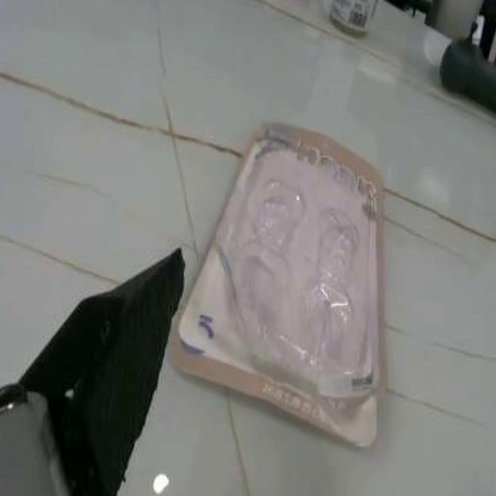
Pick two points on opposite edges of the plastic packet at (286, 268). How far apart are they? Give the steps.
Actual size ≈ 10.5 cm
Edges: (214, 240), (381, 306)
Size in pixels = √((381 - 214)² + (306 - 240)²) = 180 px
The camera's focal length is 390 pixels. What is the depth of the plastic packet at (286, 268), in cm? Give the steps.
Distance = focal length × actual size / size in pixels = 390 × 10.5 / 180 = 22.8 cm
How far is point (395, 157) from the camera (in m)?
0.350
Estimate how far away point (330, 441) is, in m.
0.180
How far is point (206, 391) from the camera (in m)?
0.175
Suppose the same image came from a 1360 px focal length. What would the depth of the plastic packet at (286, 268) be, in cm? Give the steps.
Distance = focal length × actual size / size in pixels = 1360 × 10.5 / 180 = 79.3 cm
